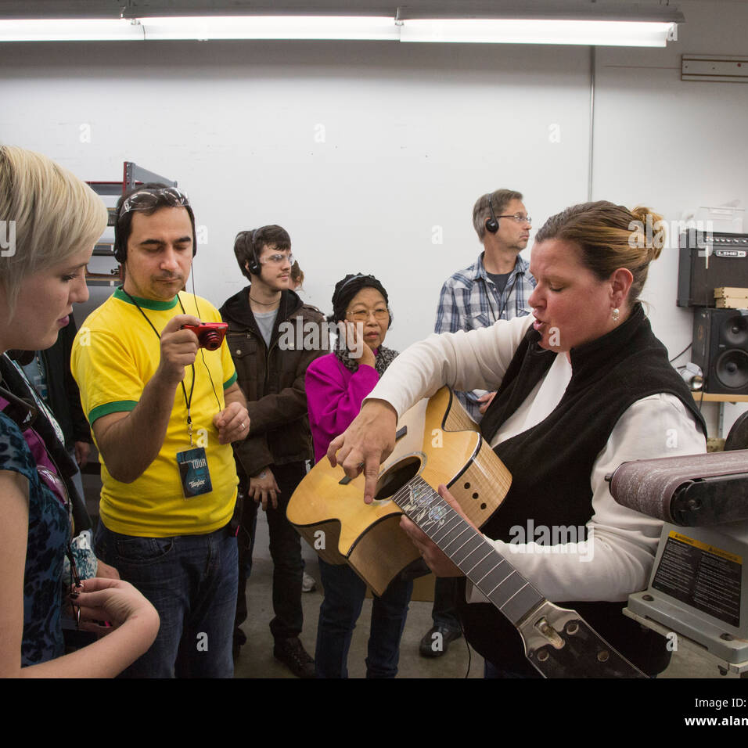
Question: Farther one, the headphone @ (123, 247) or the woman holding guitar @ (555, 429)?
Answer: headphone

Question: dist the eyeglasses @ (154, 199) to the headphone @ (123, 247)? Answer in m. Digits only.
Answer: 0.13

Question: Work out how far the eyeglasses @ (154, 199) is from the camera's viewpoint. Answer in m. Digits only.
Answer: 1.55

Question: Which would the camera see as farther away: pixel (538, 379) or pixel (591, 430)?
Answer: pixel (538, 379)

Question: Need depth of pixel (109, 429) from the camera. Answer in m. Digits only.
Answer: 1.41

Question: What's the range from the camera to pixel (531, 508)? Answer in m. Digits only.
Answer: 1.28

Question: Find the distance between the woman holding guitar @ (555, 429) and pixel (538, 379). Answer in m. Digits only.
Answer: 0.22

